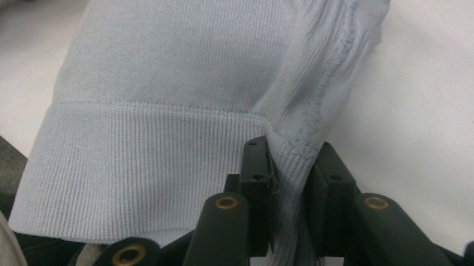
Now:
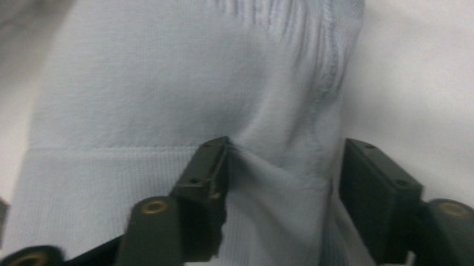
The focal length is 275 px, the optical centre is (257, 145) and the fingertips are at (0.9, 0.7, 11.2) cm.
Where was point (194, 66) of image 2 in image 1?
[218, 28]
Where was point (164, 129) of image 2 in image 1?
[183, 88]
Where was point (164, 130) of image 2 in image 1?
[183, 89]
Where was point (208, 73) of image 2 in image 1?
[230, 36]
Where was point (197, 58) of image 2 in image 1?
[221, 21]
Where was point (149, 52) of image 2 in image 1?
[177, 11]
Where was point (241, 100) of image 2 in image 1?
[260, 66]
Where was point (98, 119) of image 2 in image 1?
[123, 73]
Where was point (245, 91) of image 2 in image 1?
[264, 58]
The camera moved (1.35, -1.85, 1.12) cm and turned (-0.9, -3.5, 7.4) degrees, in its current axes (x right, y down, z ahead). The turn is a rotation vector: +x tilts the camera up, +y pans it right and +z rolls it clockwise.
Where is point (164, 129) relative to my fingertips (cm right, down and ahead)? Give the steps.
Same point in image 1: (183, 88)
Lens distortion: small
With the camera's turn undone = (183, 88) rotated by (0.9, 3.5, -7.4) degrees = (194, 93)
Disparity in y = 93 - 129 = -36 px
Pixels from centre = 93 - 145 = -52 px
Depth = (focal length * move down - pixels from centre * move ahead) / disparity = (275 * (-1.85) - (-52) * 1.12) / (-36) = (-508.75 - (-58.24)) / (-36) = -450.51 / (-36) = 12.5 cm
Right of the camera = (x - centre x) * depth / focal length = (164 - 257) * 12.5 / 275 = -4.2 cm
Down from the camera = (y - centre y) * depth / focal length = (129 - 145) * 12.5 / 275 = -0.7 cm
Offset = (right, down, depth) - fingertips = (-4.2, -0.7, 12.5) - (0.9, 0.7, 11.2) = (-5.1, -1.4, 1.3) cm
Is that point where the fingertips would close? no
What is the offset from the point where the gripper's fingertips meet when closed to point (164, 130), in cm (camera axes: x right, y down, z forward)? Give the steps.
Same point in image 1: (183, 89)
Lens distortion: small
With the camera's turn undone = (183, 89) rotated by (0.9, 3.5, -7.4) degrees = (194, 94)
Disparity in y = 94 - 130 = -36 px
Pixels from centre = 94 - 145 = -51 px
Depth = (focal length * move down - pixels from centre * move ahead) / disparity = (275 * (-1.85) - (-51) * 1.12) / (-36) = (-508.75 - (-57.12)) / (-36) = -451.63 / (-36) = 12.5 cm
Right of the camera = (x - centre x) * depth / focal length = (164 - 257) * 12.5 / 275 = -4.2 cm
Down from the camera = (y - centre y) * depth / focal length = (130 - 145) * 12.5 / 275 = -0.7 cm
Offset = (right, down, depth) - fingertips = (-4.2, -0.7, 12.5) - (0.9, 0.7, 11.2) = (-5.1, -1.4, 1.3) cm
Is that point where the fingertips would close? no
